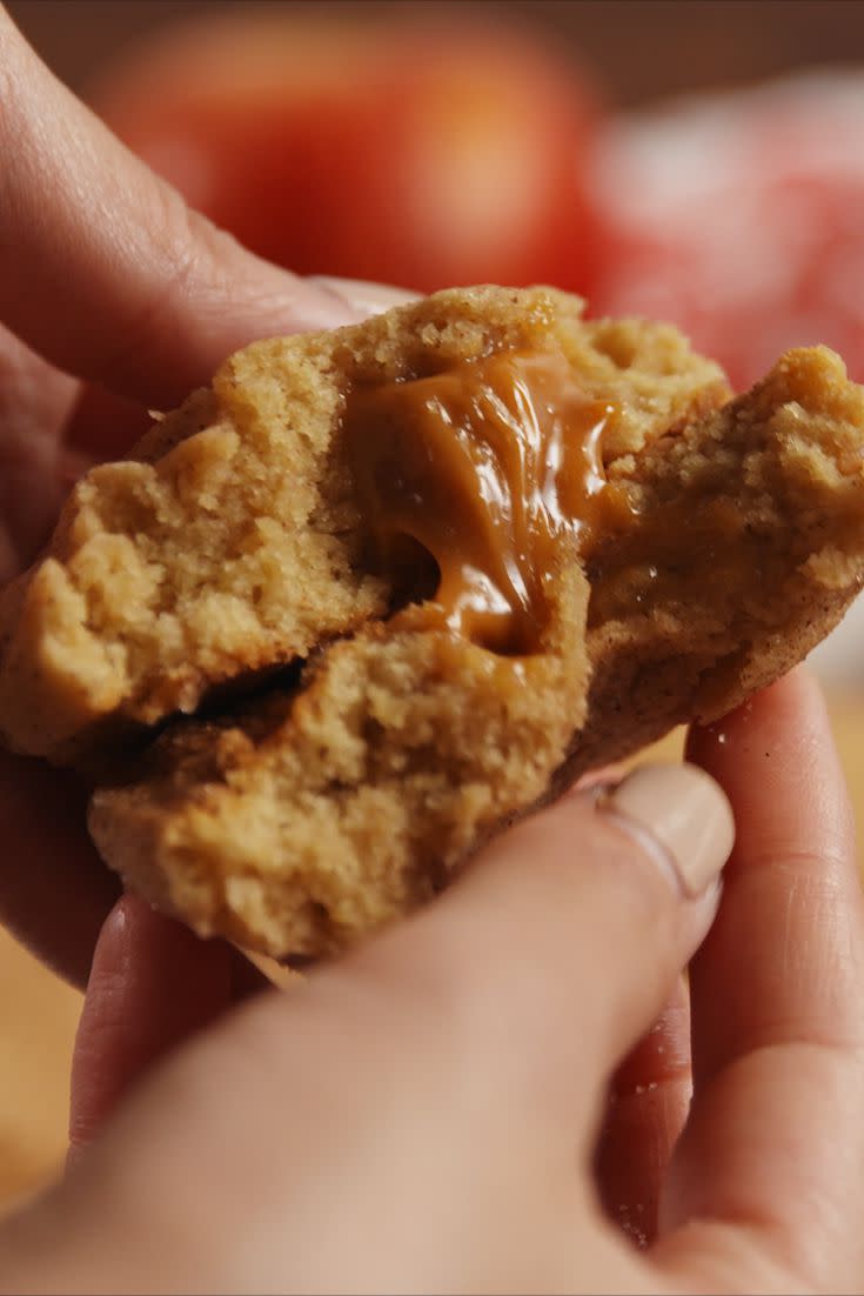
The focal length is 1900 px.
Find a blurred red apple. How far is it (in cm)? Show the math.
Location: (370, 141)
Edges: (94, 87), (584, 185)
Size in the image = √((584 − 94)² + (185 − 87)²) = 500 px
Real size ≈ 7.5 cm
Depth = focal length × real size / size in the image = 1900 × 7.5 / 500 = 28.5 cm
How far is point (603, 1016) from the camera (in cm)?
11.2
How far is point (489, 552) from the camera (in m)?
0.128
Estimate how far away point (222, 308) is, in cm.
16.6
